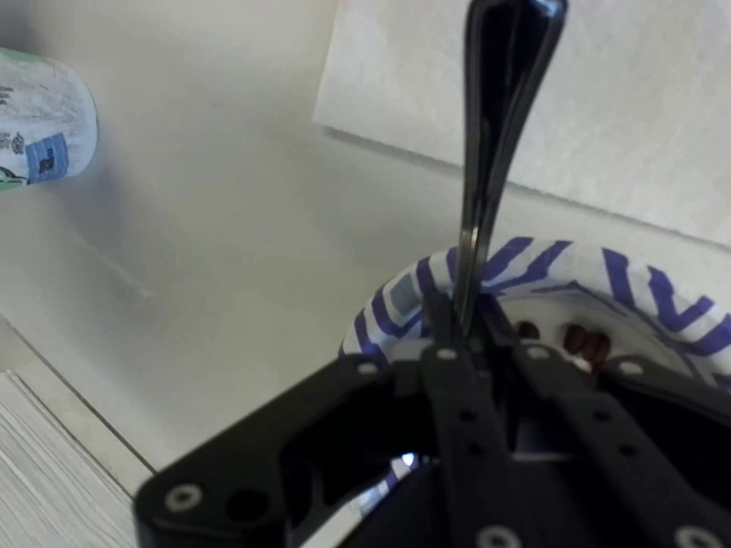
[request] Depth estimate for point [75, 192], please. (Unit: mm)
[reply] 304 mm
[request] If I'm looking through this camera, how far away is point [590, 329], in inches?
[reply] 7.4 in
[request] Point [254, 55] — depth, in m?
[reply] 0.229 m
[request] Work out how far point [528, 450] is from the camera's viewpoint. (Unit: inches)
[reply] 4.8 in
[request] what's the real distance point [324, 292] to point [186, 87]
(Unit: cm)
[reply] 11.2 cm
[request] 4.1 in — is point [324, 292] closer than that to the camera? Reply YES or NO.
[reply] NO
